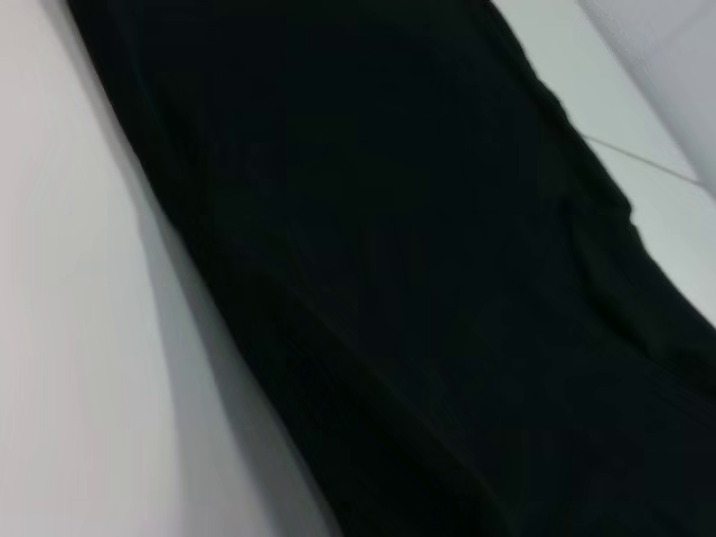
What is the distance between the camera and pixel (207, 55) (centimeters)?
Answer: Around 33.5 cm.
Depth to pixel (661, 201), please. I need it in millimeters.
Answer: It's 740 mm away.
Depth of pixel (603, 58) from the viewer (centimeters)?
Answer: About 95.2 cm.
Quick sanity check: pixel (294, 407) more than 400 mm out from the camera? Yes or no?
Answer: No.
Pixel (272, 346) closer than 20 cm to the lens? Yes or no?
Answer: No.
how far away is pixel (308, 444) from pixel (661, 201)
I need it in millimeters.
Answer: Around 620 mm.
